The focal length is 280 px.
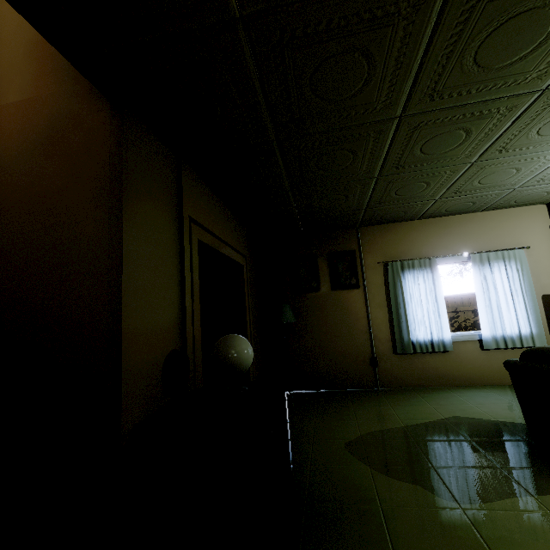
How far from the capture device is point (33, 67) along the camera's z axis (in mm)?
2008

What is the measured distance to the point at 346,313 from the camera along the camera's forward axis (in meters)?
4.85

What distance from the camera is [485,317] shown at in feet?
14.4

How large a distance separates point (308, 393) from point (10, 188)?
4.48 meters

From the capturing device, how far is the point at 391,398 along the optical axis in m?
4.05

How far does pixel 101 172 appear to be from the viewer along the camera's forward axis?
5.81 feet

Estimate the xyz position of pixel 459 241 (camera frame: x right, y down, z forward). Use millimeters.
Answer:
(3134, -577, 4676)

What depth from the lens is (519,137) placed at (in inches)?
102

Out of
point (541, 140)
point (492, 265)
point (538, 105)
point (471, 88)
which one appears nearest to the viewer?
point (471, 88)

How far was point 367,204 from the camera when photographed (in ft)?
12.9

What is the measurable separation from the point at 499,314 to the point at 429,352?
1227mm

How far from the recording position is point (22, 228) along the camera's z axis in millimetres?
1827

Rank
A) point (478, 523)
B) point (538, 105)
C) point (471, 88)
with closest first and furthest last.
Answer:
point (478, 523) → point (471, 88) → point (538, 105)

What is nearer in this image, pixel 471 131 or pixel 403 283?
pixel 471 131

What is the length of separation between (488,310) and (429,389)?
1.59 metres

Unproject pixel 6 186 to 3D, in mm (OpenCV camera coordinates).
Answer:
(-1857, -609, 1901)

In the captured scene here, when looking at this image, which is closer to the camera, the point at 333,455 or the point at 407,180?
the point at 333,455

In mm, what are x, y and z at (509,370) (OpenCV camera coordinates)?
(2127, 870, 2498)

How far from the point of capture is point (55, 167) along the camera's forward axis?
1.85 m

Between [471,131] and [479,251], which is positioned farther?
[479,251]

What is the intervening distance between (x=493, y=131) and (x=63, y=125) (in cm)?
348

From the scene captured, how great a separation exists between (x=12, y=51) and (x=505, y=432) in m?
5.42

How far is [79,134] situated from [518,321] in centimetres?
593
